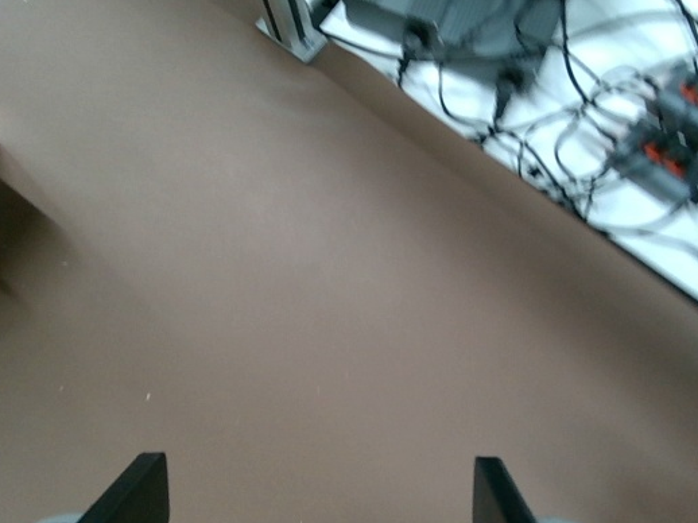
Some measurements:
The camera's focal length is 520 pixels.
sensor-to-spot at pixel (113, 472) distance: 57.4 centimetres
the spot at pixel (103, 465) camera distance: 57.6 centimetres
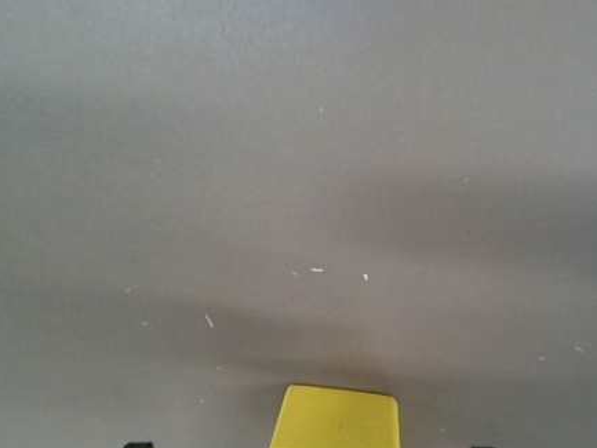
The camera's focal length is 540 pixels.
sensor-to-spot at pixel (200, 439) distance: 25.3 centimetres
the spot at pixel (106, 306) camera distance: 24.3 centimetres
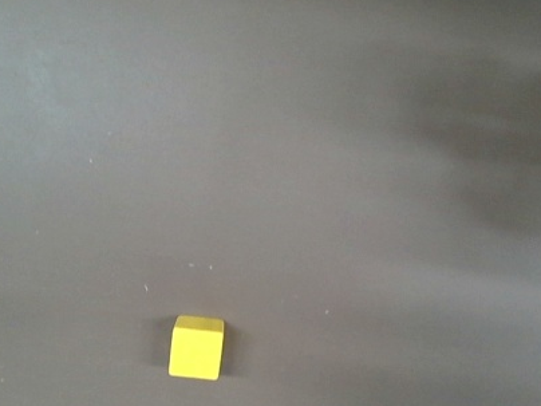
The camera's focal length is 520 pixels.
sensor-to-spot at pixel (169, 278) distance: 53.9 centimetres
the spot at pixel (488, 336) camera distance: 55.2 centimetres
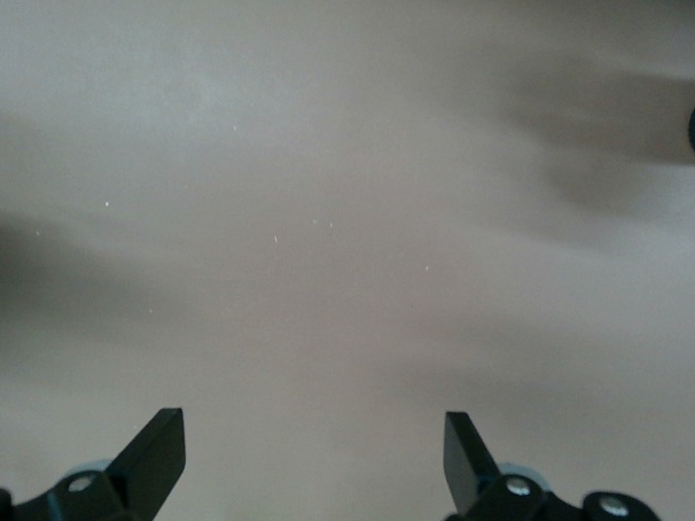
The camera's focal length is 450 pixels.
sensor-to-spot at pixel (595, 471) distance: 59.3 centimetres
the spot at pixel (145, 91) camera distance: 53.7 centimetres
